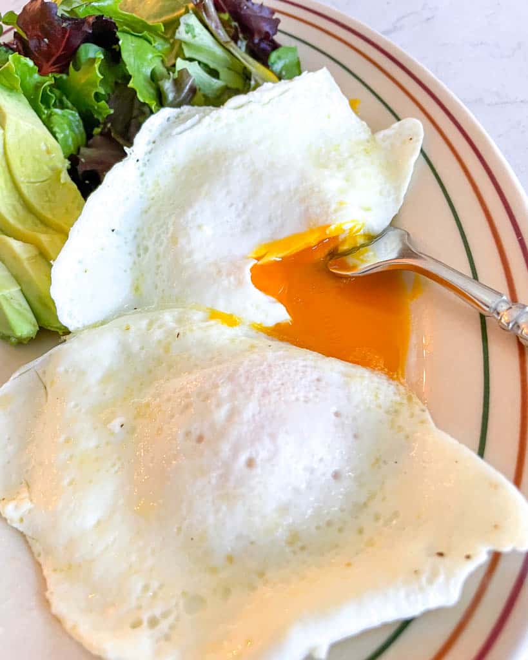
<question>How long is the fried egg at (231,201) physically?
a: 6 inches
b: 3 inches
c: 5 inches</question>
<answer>c</answer>
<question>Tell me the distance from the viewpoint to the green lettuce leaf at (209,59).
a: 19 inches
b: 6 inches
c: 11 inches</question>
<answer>c</answer>
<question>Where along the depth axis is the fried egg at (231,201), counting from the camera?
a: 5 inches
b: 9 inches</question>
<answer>b</answer>
